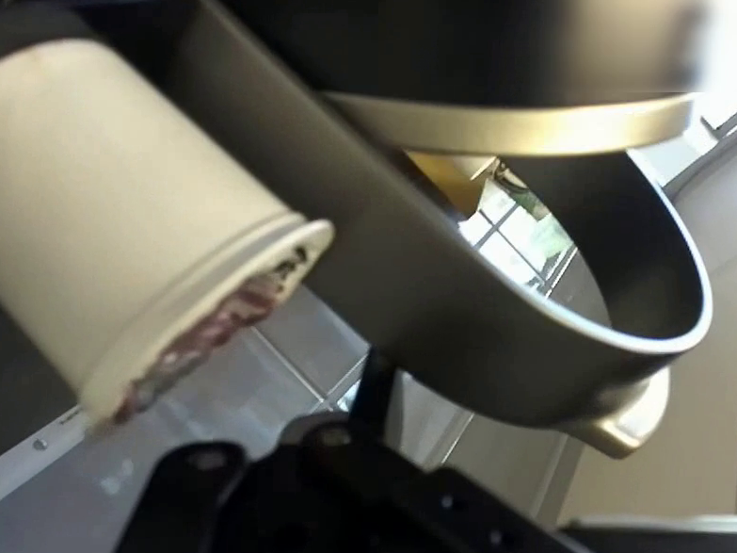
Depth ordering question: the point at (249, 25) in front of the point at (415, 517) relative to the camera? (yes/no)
no
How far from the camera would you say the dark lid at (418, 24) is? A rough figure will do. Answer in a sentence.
It's roughly 115 millimetres from the lens.
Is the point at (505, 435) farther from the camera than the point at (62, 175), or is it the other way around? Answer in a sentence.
The point at (505, 435), it's more distant.
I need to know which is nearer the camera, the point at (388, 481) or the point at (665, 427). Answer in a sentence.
The point at (388, 481) sits closer.
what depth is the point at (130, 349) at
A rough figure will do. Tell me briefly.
Around 94 millimetres.
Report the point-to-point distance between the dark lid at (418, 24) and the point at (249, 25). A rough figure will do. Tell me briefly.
Straight line: 32 millimetres.
